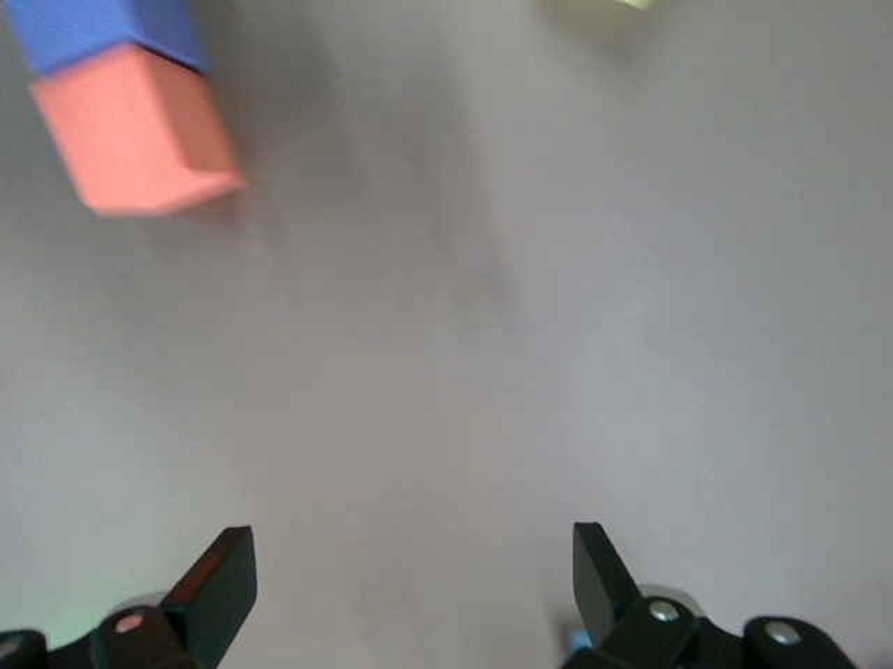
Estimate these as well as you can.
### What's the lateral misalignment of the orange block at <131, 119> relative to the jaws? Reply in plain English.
It comes to 13.9 cm left.

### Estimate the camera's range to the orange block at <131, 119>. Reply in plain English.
It's about 25.4 cm away.

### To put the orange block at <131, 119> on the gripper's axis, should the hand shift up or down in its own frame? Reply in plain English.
Go up.

